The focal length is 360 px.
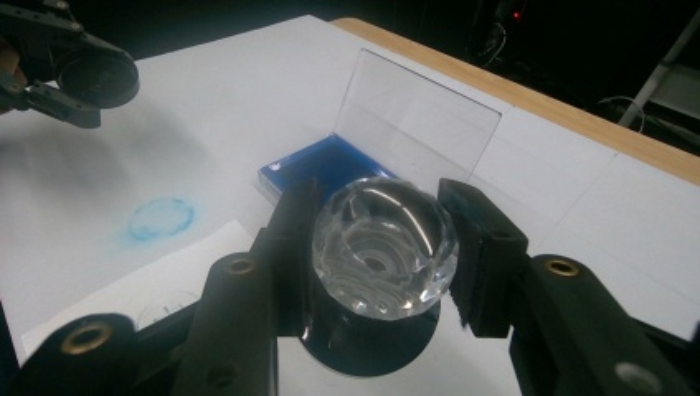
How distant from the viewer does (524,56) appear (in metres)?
1.90

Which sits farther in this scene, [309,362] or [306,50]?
[306,50]

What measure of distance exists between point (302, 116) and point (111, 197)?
0.20 meters

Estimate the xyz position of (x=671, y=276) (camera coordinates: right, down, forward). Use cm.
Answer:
(23.9, 5.9, 26.5)

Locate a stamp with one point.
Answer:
(383, 243)

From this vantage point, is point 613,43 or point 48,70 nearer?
point 48,70

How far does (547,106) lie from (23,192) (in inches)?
22.65

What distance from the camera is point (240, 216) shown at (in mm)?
289

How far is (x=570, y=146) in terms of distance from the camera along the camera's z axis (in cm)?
37.8

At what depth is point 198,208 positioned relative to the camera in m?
0.29

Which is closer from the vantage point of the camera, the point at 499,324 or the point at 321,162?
the point at 499,324

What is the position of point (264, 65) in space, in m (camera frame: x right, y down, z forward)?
(-0.114, -0.179, 0.483)

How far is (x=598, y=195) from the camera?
12.77 inches

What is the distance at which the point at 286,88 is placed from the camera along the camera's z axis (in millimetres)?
442

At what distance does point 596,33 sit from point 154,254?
1.88 metres

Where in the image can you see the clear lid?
(421, 116)

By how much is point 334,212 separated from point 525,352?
0.163 ft

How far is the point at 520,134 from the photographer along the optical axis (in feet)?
1.28

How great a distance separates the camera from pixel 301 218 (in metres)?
0.08
